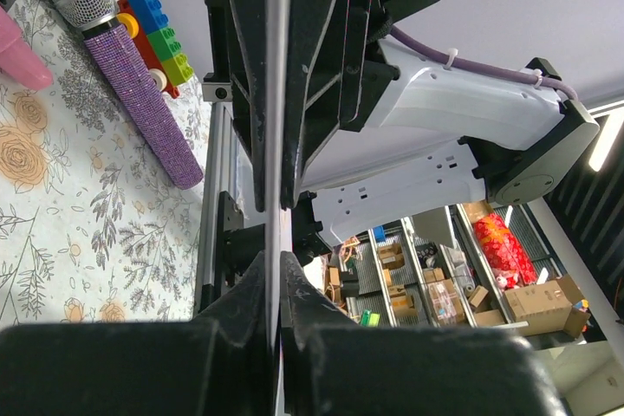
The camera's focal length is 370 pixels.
How far left or right should I steer the arm to line up with the pink marker located at x=28, y=71 in centimetres? Return JSON. Count left as positive. -> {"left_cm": 17.7}
How far forward along the gripper's pointing direction does the pink marker located at x=28, y=71 sit relative to the gripper's fingertips in centimetres? Return JSON. -> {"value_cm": 16.1}
